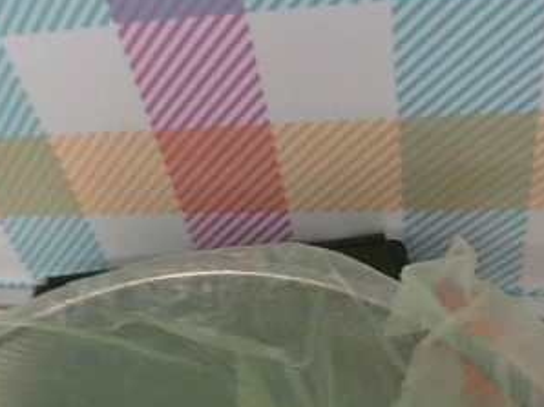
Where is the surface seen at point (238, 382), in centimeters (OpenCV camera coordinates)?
(-1.4, 7.4, 29.3)

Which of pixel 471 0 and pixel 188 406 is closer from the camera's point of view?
pixel 188 406

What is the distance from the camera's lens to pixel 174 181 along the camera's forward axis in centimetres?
55.6

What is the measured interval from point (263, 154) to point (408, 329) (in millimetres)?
309

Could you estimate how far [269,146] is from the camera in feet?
1.699

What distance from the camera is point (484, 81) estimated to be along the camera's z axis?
1.491 ft

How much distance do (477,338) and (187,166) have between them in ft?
1.172

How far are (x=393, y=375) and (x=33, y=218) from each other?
1.462 ft

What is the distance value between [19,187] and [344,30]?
1.003ft

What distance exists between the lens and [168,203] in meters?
0.574

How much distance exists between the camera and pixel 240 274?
0.255m

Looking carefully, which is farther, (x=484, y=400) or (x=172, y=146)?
(x=172, y=146)

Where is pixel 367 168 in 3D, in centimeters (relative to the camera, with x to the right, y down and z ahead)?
(6.8, -2.5, 51.9)

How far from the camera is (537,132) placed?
477mm

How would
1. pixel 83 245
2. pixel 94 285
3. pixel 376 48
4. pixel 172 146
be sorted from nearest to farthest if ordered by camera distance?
pixel 94 285 → pixel 376 48 → pixel 172 146 → pixel 83 245

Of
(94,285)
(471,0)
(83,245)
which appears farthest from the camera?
(83,245)

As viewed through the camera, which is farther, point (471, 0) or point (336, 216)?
point (336, 216)

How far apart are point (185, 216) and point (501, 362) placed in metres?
0.397

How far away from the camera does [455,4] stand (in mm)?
419

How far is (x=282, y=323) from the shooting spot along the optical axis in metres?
0.259

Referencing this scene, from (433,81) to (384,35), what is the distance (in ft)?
0.151

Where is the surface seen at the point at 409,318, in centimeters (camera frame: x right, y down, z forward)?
(4.3, 3.6, 22.5)

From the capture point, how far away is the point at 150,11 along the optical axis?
45.0cm
